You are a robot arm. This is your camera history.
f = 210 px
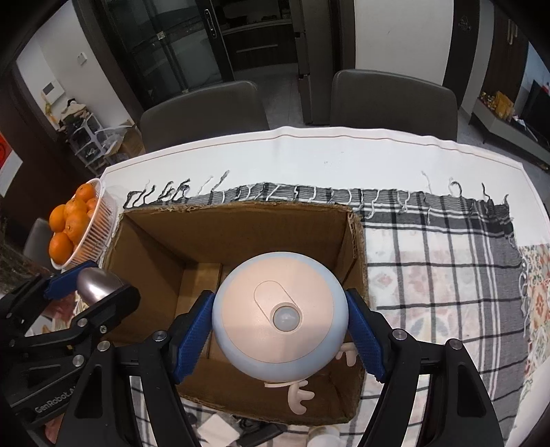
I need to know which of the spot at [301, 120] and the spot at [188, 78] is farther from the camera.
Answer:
the spot at [301, 120]
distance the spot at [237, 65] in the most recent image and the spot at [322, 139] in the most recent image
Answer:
around 3.006 m
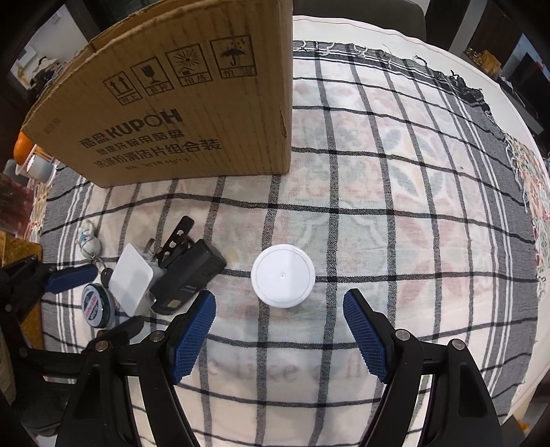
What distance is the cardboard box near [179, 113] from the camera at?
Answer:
around 0.099 m
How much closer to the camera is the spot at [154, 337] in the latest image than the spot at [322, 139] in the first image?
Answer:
0.335 m
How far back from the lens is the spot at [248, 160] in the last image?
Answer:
around 0.155 m
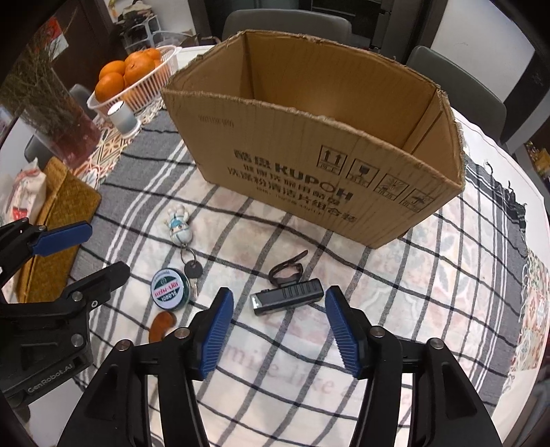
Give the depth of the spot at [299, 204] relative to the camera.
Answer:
around 0.212 m
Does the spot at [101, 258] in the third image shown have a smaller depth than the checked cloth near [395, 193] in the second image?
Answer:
no
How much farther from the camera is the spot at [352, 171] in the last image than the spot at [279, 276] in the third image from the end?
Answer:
0.028 m
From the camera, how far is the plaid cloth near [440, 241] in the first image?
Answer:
around 0.268 m
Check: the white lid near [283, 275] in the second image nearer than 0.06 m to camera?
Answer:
no
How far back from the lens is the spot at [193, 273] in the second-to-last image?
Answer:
around 0.144 m
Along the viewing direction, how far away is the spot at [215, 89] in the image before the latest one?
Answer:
around 0.084 m
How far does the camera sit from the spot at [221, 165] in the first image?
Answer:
around 0.411 m
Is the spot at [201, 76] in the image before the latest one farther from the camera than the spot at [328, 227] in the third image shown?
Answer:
no
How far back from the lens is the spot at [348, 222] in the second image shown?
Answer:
around 0.172 m
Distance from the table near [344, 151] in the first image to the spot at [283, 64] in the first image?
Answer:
around 3.007 m
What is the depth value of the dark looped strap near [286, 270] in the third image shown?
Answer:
around 0.229 m
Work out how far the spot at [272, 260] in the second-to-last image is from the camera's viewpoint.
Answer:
around 0.130 m
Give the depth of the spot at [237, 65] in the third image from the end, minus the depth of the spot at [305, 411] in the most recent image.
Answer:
2.091 m
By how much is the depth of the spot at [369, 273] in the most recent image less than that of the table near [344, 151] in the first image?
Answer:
0.153 m
